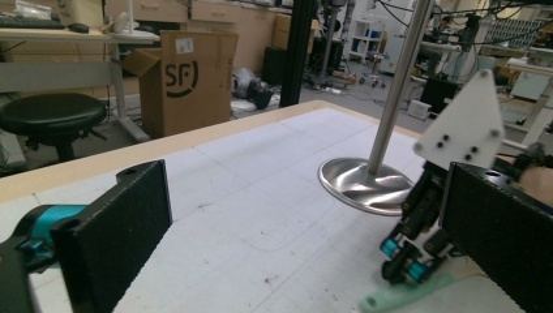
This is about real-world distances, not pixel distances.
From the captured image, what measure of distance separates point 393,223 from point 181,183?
268mm

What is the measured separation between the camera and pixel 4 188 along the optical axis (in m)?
0.307

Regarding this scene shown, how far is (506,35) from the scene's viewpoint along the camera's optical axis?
10.486ft

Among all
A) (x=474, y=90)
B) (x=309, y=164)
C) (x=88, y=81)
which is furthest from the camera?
(x=88, y=81)

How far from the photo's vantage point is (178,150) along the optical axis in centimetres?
43.8

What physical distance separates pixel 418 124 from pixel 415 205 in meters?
2.901

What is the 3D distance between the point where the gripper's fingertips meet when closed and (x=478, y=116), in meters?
0.164

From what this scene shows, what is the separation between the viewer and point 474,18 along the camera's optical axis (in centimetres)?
311.7

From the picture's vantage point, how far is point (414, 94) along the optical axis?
3505 millimetres

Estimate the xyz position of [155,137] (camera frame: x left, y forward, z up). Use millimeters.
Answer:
(754, 1764, 119)

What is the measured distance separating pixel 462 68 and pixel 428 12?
3485mm

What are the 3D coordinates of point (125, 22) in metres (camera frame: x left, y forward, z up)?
(0.737, 1.373, 0.655)

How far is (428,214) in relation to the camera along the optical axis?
253 millimetres

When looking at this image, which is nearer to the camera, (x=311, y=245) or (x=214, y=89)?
(x=311, y=245)

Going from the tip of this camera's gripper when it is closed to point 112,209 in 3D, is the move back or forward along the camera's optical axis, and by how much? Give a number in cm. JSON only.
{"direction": "back", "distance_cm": 5.1}

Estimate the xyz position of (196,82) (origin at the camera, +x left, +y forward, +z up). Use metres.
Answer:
(0.488, 1.718, 0.449)

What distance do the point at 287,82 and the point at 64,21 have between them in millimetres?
1137

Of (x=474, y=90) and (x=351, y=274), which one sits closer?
(x=474, y=90)

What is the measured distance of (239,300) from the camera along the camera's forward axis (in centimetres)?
22.7

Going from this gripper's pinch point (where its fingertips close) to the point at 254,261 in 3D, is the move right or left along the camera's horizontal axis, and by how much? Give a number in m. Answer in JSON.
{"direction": "left", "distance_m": 0.030}

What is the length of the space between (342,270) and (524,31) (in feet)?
13.924

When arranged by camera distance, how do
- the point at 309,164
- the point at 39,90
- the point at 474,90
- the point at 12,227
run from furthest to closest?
the point at 39,90
the point at 309,164
the point at 12,227
the point at 474,90

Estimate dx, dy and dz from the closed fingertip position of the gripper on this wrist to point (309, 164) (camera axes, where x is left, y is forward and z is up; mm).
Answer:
(-43, 337, -6)

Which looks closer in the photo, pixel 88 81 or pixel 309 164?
pixel 309 164

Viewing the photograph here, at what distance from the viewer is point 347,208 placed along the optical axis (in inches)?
14.19

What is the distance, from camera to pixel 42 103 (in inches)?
40.49

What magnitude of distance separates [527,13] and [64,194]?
4.396 meters
